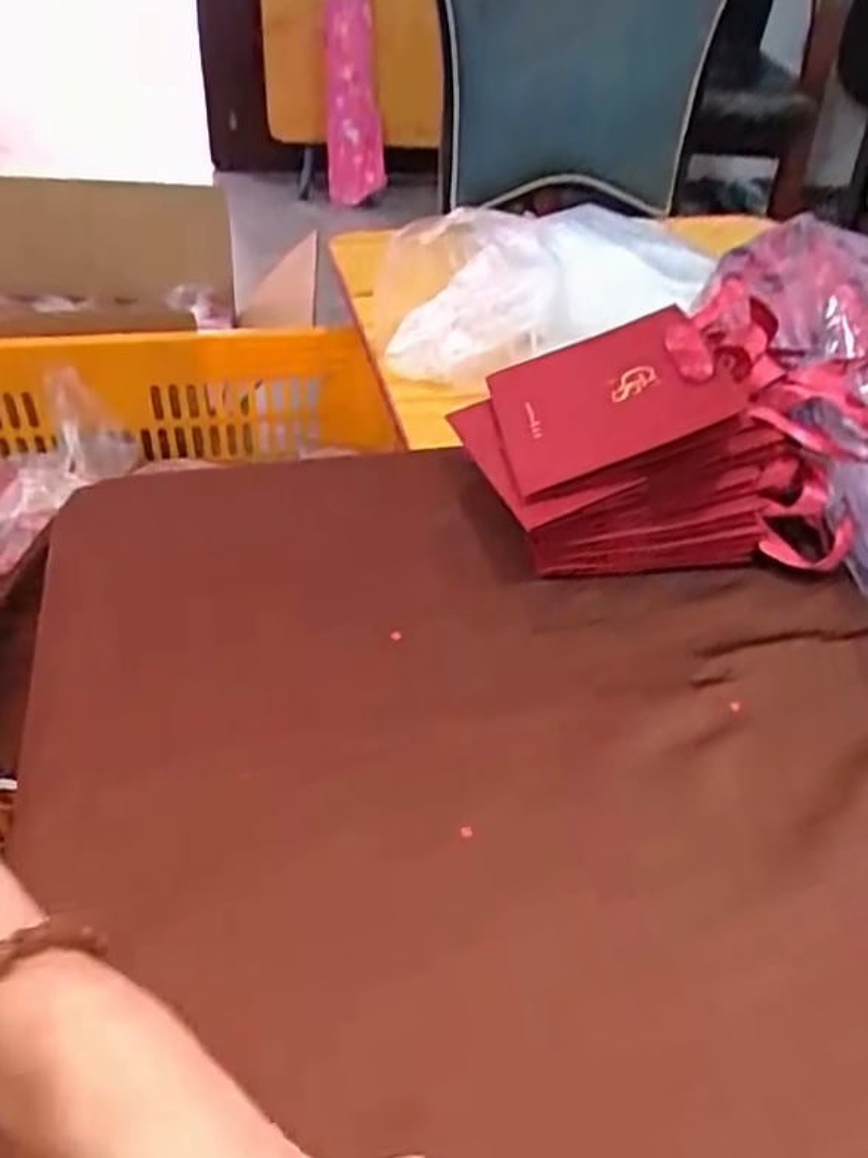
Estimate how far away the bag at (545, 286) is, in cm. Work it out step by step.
Endpoints: (377, 280), (714, 270)
Real span ≈ 31.4 cm
Apparent span = √((714 − 377)² + (280 − 270)²) = 337 px
Focal length ≈ 920 px
Distance from the camera = focal length × real span / apparent span = 920 × 31.4 / 337 = 85.7 cm
